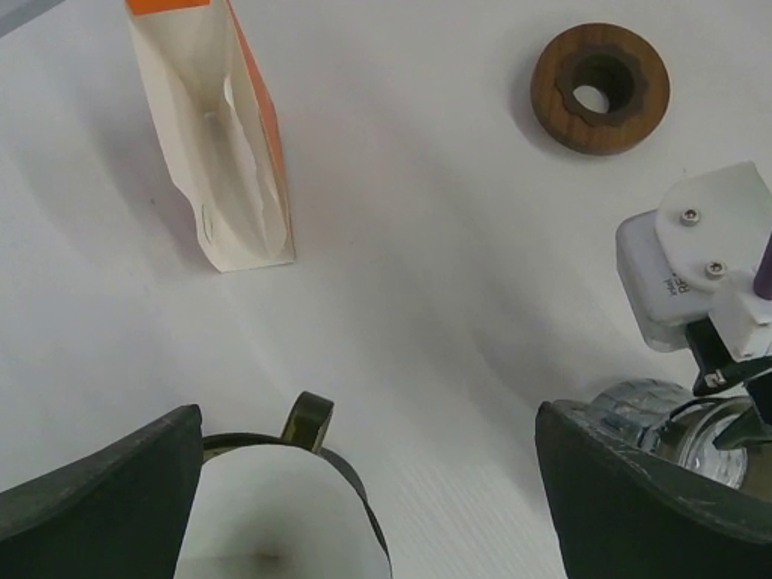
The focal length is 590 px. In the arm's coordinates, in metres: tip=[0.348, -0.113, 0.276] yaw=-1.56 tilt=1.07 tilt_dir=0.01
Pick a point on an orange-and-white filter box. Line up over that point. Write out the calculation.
Orange-and-white filter box: at (213, 112)
Where the gripper would land: (372, 443)
Error right in the image: about -0.115 m
Error up in the image: about 0.242 m
Image right, in the arm's axes = (cos(yaw), sin(yaw)) = (cos(-1.56), sin(-1.56)) = (0.011, -1.000)
Image up, in the arm's axes = (-sin(yaw), cos(yaw)) = (1.000, 0.011)
Move = error right * image right + error up * image up = -0.115 * (0.011, -1.000) + 0.242 * (1.000, 0.011) = (0.241, 0.118) m
Target = tip + move = (0.348, -0.113) + (0.241, 0.118) = (0.589, 0.005) m
Distance to move = sqrt(0.241^2 + 0.118^2) = 0.268 m
Lined up before moving (within 0.02 m)? 0.268 >= 0.02, so no
